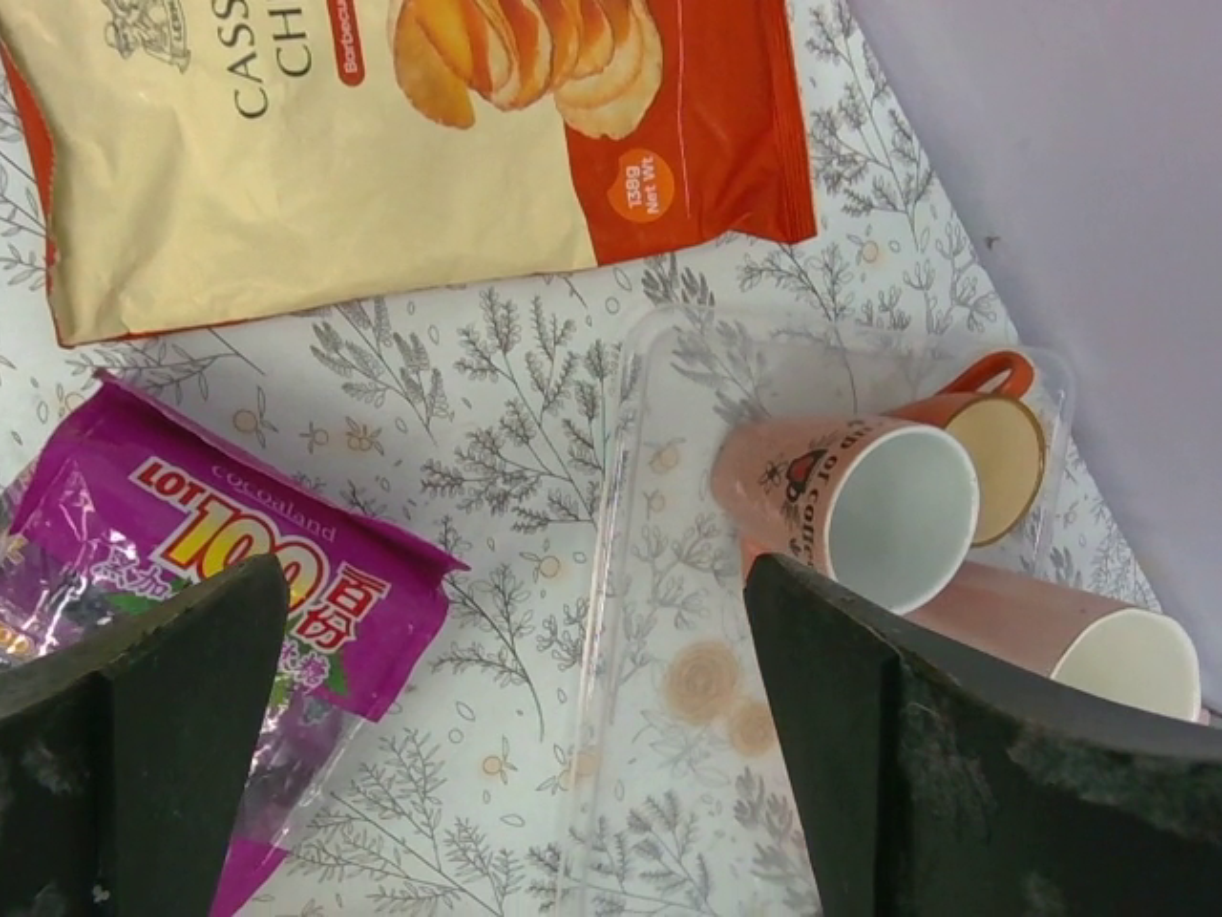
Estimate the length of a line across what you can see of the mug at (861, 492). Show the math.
Real span ≈ 10.0 cm
Edge pixels: (737, 428), (969, 548)
Span in pixels = sqrt((969 - 737)^2 + (548 - 428)^2) = 261 px
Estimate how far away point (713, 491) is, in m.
0.363
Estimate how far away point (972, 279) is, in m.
0.390
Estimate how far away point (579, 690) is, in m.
0.358
